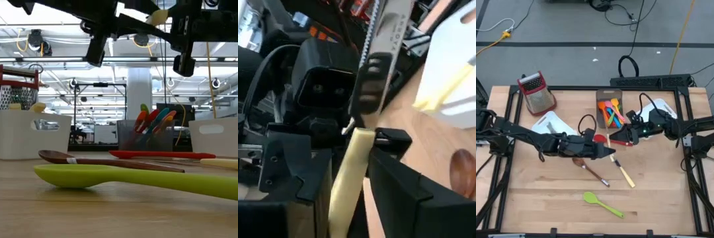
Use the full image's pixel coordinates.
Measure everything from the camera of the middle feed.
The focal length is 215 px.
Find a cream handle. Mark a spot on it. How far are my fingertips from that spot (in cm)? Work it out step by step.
Where the fingertips would meet: at (348, 157), depth ~ 10.9 cm
Cream handle: at (345, 188), depth ~ 10.4 cm
Forward = object depth - fingertip depth = 10.4 - 10.9 = -0.5 cm
Right of the fingertips ~ -0.2 cm
Down from the fingertips ~ 1.5 cm
Straight-line distance = sqrt(forward**2 + right**2 + down**2) = sqrt((-0.5)**2 + (-0.2)**2 + 1.5**2) = 1.6 cm
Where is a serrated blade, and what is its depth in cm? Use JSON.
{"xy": [383, 46], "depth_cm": 8.8}
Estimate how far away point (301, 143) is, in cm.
15.7
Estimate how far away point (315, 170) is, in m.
0.079
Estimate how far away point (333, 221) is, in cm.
11.1
